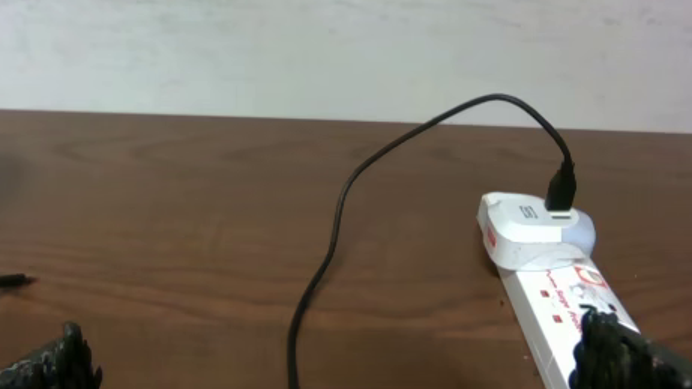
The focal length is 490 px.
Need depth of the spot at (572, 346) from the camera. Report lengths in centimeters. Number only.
28.7
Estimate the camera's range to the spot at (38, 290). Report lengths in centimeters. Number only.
34.0
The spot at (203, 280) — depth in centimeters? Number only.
35.7
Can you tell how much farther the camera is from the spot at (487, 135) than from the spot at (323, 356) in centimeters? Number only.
29.7
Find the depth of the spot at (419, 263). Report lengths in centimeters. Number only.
38.6
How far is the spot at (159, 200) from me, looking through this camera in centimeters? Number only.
44.8
